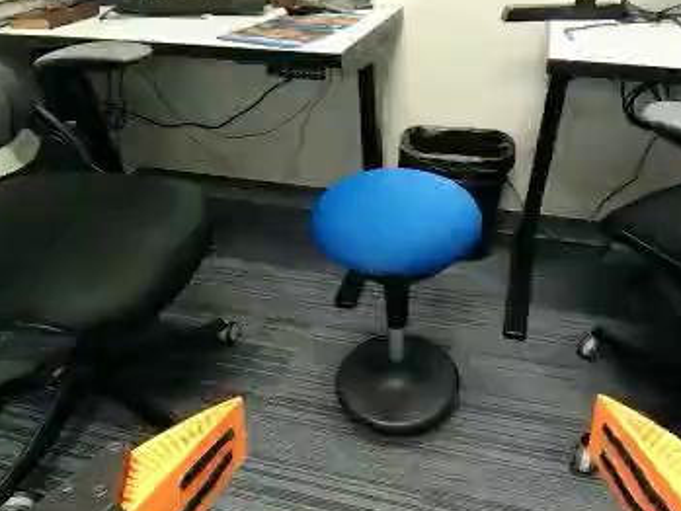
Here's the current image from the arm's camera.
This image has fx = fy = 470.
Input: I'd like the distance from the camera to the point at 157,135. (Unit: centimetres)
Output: Roughly 214.7 centimetres
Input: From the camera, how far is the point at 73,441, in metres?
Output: Roughly 1.198 metres
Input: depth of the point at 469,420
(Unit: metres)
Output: Roughly 1.127 metres
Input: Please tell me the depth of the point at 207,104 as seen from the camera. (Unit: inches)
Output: Roughly 78.0 inches
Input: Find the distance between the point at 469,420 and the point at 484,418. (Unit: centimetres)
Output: Roughly 4.1 centimetres
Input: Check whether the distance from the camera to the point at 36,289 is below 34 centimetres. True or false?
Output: False
